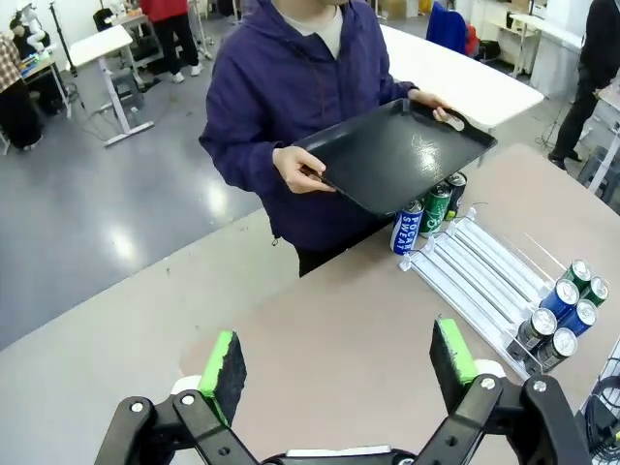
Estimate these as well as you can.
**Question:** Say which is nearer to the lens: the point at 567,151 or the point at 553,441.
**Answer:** The point at 553,441 is nearer the lens.

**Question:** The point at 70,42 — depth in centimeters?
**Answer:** Approximately 346 cm.

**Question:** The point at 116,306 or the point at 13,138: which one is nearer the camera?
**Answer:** The point at 116,306 sits closer.

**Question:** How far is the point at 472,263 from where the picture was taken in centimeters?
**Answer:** Depth: 71 cm.

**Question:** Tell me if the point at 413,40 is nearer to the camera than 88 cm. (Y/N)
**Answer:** N

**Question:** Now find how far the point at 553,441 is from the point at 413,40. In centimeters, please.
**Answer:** Roughly 199 cm in a straight line.

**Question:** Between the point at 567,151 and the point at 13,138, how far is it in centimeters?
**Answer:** 507 cm

